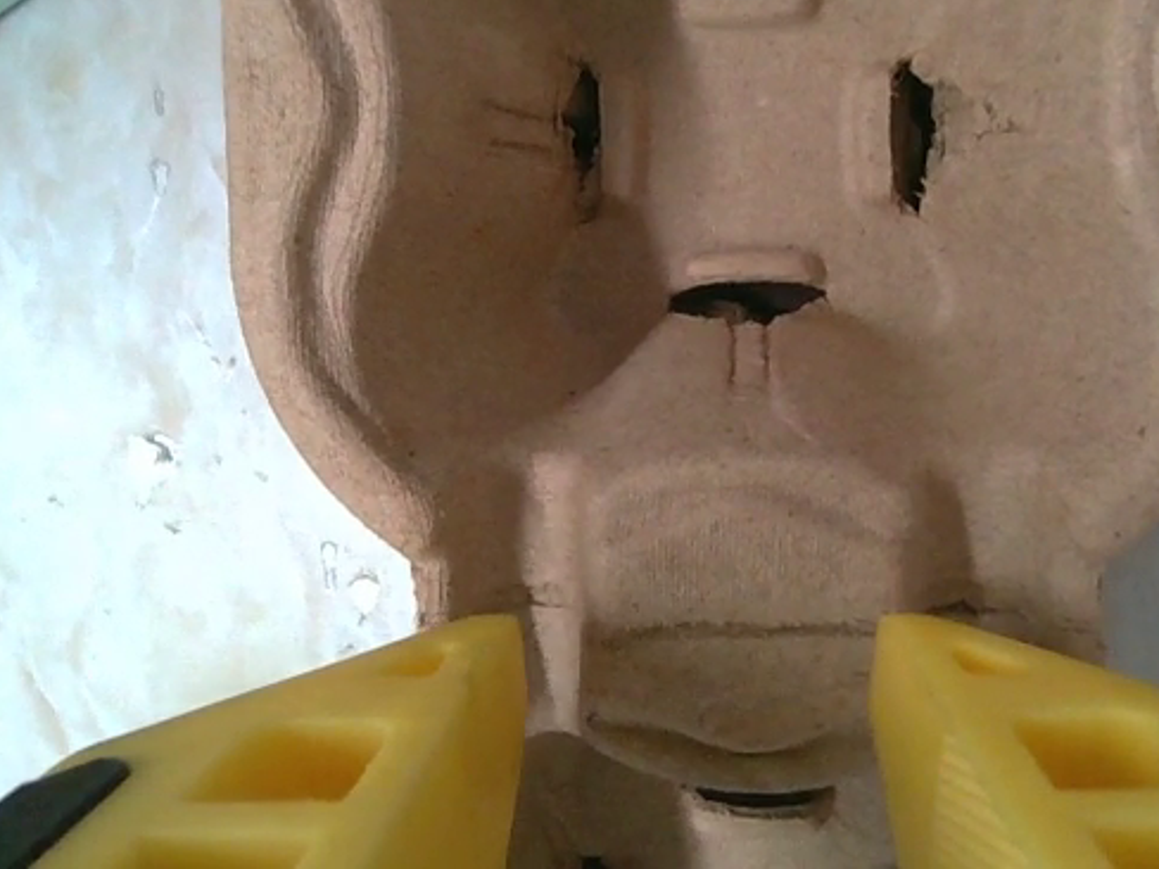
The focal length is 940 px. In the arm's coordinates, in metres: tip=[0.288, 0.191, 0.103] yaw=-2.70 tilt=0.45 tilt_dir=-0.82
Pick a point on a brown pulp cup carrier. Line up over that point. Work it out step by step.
Brown pulp cup carrier: pixel (761, 138)
Going straight down, the gripper lands at: (702, 662)
Error right in the picture ≈ 0.003 m
Error up in the picture ≈ 0.057 m
Picture right, in the arm's axes = (cos(yaw), sin(yaw)) = (cos(-2.70), sin(-2.70)) = (-0.904, -0.427)
Picture up, in the arm's axes = (-sin(yaw), cos(yaw)) = (0.427, -0.904)
Move = error right · picture right + error up · picture up = 0.003 · (-0.904, -0.427) + 0.057 · (0.427, -0.904) = (0.022, -0.053) m
New position = tip + move = (0.288, 0.191) + (0.022, -0.053) = (0.310, 0.138) m
Length of the move = √(0.022² + (-0.053)²) = 0.057 m
Lined up before moving (within 0.02 m)? 0.057 ≥ 0.02, so no
